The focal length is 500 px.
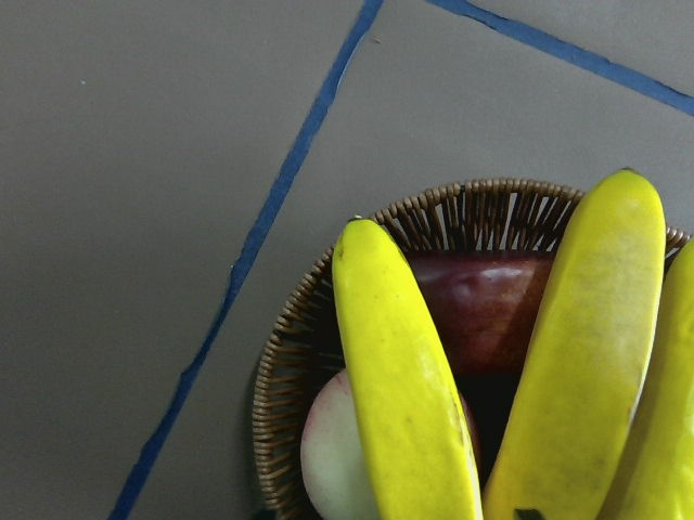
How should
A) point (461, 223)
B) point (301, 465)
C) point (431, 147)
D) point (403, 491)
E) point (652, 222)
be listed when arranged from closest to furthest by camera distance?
point (403, 491), point (652, 222), point (301, 465), point (461, 223), point (431, 147)

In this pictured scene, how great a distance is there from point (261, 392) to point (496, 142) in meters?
0.18

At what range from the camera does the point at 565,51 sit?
0.28 m

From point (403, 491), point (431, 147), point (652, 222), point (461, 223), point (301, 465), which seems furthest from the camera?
point (431, 147)

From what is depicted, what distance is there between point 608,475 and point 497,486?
38 millimetres

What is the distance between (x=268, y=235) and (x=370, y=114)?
91 millimetres

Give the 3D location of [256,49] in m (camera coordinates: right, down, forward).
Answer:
(-0.054, -0.122, 0.292)

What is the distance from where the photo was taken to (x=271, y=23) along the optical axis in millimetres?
292

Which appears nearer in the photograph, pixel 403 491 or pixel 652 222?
pixel 403 491

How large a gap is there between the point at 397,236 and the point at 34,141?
0.748 feet

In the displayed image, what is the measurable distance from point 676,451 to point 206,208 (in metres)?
0.25

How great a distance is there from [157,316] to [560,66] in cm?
26.9

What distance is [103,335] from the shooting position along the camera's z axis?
0.29 metres

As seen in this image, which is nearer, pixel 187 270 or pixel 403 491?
pixel 403 491

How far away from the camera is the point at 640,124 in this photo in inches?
10.82

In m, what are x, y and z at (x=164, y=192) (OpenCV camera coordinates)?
(-0.108, -0.039, 0.294)

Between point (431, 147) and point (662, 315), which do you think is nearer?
point (662, 315)

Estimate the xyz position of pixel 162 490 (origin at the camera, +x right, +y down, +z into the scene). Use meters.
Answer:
(-0.107, 0.133, 0.287)

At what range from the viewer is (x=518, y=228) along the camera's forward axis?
0.25 m

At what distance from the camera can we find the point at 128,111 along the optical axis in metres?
0.30

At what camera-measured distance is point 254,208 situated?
0.29 meters

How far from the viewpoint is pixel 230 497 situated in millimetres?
284

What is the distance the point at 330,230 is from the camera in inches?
11.23
